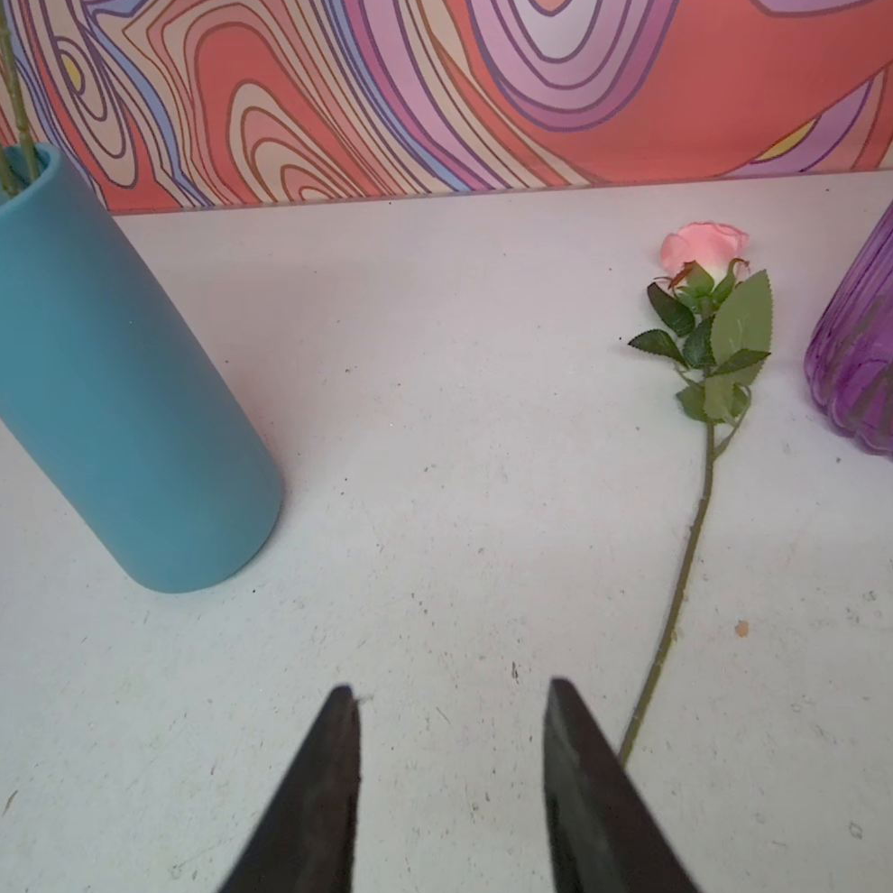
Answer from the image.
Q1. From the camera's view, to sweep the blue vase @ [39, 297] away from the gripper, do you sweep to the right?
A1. No.

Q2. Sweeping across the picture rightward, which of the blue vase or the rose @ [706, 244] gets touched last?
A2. The rose.

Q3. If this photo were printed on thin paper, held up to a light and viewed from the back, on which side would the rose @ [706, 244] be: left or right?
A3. Left.

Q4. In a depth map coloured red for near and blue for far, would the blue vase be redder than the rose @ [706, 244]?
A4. Yes.

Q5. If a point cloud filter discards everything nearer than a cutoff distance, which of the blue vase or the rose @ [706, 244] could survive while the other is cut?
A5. The rose.

